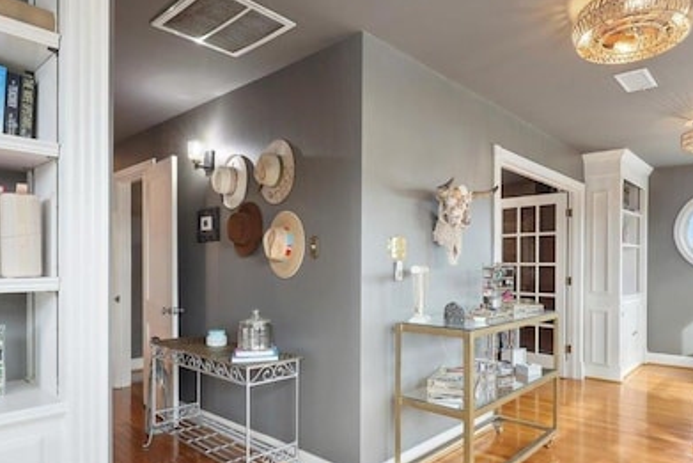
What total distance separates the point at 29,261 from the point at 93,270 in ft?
0.48

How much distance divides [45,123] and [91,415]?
833 millimetres

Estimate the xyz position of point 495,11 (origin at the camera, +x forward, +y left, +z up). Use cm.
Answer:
(226, -73, 104)

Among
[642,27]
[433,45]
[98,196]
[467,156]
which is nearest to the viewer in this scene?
[98,196]

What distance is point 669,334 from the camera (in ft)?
17.2

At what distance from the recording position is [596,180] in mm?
4787

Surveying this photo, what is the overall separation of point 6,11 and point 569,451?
134 inches

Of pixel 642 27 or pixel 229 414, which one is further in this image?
pixel 229 414

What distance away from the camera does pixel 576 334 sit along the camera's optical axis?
4.70 metres

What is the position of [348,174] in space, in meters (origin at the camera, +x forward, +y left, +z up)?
(2.55, -0.03, 0.29)

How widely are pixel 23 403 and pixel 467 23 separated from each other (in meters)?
2.35

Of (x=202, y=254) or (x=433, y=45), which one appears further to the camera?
(x=202, y=254)

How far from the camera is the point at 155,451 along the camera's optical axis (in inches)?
122

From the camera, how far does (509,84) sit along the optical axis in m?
3.12

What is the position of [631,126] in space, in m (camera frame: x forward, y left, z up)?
(3.90, -2.52, 0.91)

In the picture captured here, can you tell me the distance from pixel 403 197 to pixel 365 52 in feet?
2.60

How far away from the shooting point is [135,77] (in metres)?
3.31

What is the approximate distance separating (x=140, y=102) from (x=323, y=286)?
218 centimetres

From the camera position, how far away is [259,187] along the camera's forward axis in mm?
3170

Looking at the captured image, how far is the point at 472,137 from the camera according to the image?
10.8 feet

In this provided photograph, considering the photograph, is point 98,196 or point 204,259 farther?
point 204,259

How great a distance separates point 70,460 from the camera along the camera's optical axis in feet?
4.35

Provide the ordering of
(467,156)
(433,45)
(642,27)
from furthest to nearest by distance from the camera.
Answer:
(467,156) > (433,45) > (642,27)
